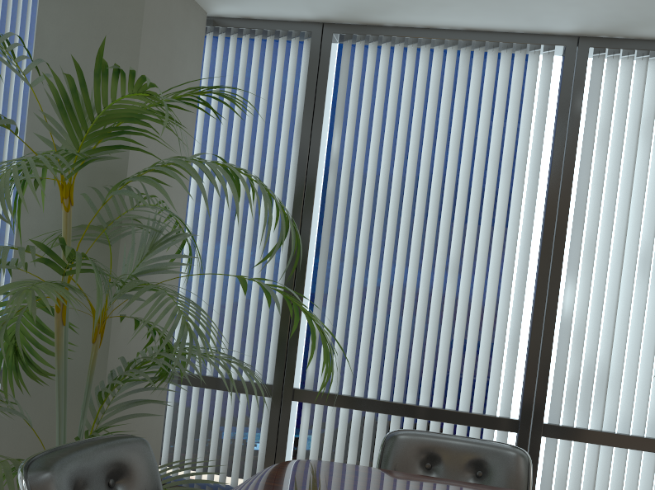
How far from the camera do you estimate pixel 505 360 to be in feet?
14.2

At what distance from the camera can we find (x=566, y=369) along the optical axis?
4.22m

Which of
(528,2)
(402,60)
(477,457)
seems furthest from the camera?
(402,60)

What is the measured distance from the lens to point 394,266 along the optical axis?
4549 mm

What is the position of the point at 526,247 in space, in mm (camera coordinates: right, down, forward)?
(1193, 17, 4335)

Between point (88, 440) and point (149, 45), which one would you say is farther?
point (149, 45)

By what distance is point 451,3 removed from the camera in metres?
4.05

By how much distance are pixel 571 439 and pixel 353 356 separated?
1.39 m

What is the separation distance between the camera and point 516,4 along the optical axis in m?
3.95

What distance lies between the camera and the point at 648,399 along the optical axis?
13.5 feet

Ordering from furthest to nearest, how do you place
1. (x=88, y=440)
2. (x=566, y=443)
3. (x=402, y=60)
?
(x=402, y=60)
(x=566, y=443)
(x=88, y=440)

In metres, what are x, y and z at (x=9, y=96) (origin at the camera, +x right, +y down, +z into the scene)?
(-1.72, -0.80, 4.09)

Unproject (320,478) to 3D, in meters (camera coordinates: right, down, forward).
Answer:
(-0.03, 0.85, 2.60)

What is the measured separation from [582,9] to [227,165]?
228 centimetres

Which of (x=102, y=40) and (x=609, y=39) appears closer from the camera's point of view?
(x=102, y=40)

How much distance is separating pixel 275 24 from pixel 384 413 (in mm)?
2496

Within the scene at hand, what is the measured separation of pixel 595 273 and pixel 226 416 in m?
2.47

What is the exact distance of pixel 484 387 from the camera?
14.2 feet

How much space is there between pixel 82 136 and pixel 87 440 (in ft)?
4.15

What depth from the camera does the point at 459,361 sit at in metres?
4.36

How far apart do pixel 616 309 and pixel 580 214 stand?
60 cm

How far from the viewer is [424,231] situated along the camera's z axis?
4521 mm

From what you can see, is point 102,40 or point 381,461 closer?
point 381,461
